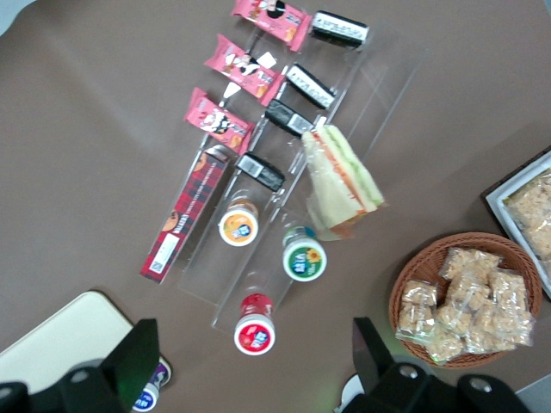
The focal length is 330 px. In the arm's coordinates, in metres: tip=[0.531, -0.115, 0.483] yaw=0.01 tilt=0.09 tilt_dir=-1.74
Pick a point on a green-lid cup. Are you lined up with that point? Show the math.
Green-lid cup: pixel (303, 261)
Going straight down, the gripper lands at: (277, 192)
Error right in the picture ≈ 0.034 m
Error up in the picture ≈ -0.075 m
Picture right, in the arm's axes = (cos(yaw), sin(yaw)) = (cos(0.01), sin(0.01)) = (1.000, 0.010)
Picture up, in the arm's axes = (-sin(yaw), cos(yaw)) = (-0.010, 1.000)
Move = error right × picture right + error up × picture up = 0.034 × (1.000, 0.010) + (-0.075) × (-0.010, 1.000) = (0.035, -0.075) m
Target = tip + move = (0.531, -0.115) + (0.035, -0.075) = (0.566, -0.190) m
Length of the move = √(0.035² + (-0.075)²) = 0.083 m
Lined up (within 0.02 m)? 0.083 ≥ 0.02, so no
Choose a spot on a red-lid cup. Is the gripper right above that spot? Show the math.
Red-lid cup: pixel (256, 330)
Going straight down, the gripper lands at: (277, 192)
Error right in the picture ≈ -0.031 m
Error up in the picture ≈ -0.176 m
Picture right, in the arm's axes = (cos(yaw), sin(yaw)) = (cos(0.01), sin(0.01)) = (1.000, 0.010)
Picture up, in the arm's axes = (-sin(yaw), cos(yaw)) = (-0.010, 1.000)
Move = error right × picture right + error up × picture up = -0.031 × (1.000, 0.010) + (-0.176) × (-0.010, 1.000) = (-0.029, -0.176) m
Target = tip + move = (0.531, -0.115) + (-0.029, -0.176) = (0.502, -0.291) m
Length of the move = √((-0.029)² + (-0.176)²) = 0.178 m
Lined up (within 0.02 m)? 0.178 ≥ 0.02, so no
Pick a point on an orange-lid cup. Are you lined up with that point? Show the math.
Orange-lid cup: pixel (239, 225)
Going straight down, the gripper lands at: (277, 192)
Error right in the picture ≈ -0.054 m
Error up in the picture ≈ -0.043 m
Picture right, in the arm's axes = (cos(yaw), sin(yaw)) = (cos(0.01), sin(0.01)) = (1.000, 0.010)
Picture up, in the arm's axes = (-sin(yaw), cos(yaw)) = (-0.010, 1.000)
Move = error right × picture right + error up × picture up = -0.054 × (1.000, 0.010) + (-0.043) × (-0.010, 1.000) = (-0.054, -0.044) m
Target = tip + move = (0.531, -0.115) + (-0.054, -0.044) = (0.477, -0.159) m
Length of the move = √((-0.054)² + (-0.044)²) = 0.070 m
Lined up (within 0.02 m)? 0.070 ≥ 0.02, so no
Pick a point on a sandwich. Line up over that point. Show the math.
Sandwich: pixel (344, 181)
Going straight down, the gripper lands at: (277, 192)
Error right in the picture ≈ 0.085 m
Error up in the picture ≈ 0.026 m
Picture right, in the arm's axes = (cos(yaw), sin(yaw)) = (cos(0.01), sin(0.01)) = (1.000, 0.010)
Picture up, in the arm's axes = (-sin(yaw), cos(yaw)) = (-0.010, 1.000)
Move = error right × picture right + error up × picture up = 0.085 × (1.000, 0.010) + 0.026 × (-0.010, 1.000) = (0.085, 0.027) m
Target = tip + move = (0.531, -0.115) + (0.085, 0.027) = (0.616, -0.088) m
Length of the move = √(0.085² + 0.027²) = 0.089 m
Lined up before moving (within 0.02 m)? 0.089 ≥ 0.02, so no
